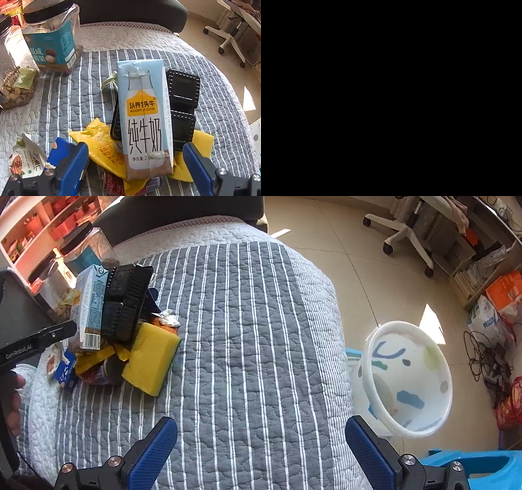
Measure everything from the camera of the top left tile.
Question: How broad is the pale blue milk carton seen at (x=144, y=119)? Roughly is fine. Don't use digits.
Answer: Five centimetres.

Question: Which one's further back, the black plastic tray seen at (x=183, y=101) or the yellow sponge seen at (x=201, y=143)?
Answer: The yellow sponge.

Question: Work out whether the yellow wrapper seen at (x=101, y=143) or the red wrapper seen at (x=114, y=186) is the more distant one.
Answer: The yellow wrapper.

